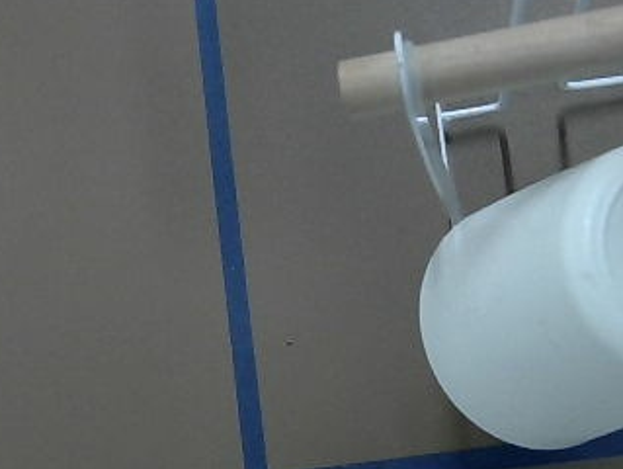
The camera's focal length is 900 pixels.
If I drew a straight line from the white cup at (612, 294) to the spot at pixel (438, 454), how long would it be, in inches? 7
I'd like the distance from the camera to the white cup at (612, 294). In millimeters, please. 190
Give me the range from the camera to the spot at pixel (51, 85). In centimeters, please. 42
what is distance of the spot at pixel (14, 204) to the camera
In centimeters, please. 41
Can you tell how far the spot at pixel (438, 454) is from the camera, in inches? 14
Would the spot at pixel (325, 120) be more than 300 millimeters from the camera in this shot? Yep
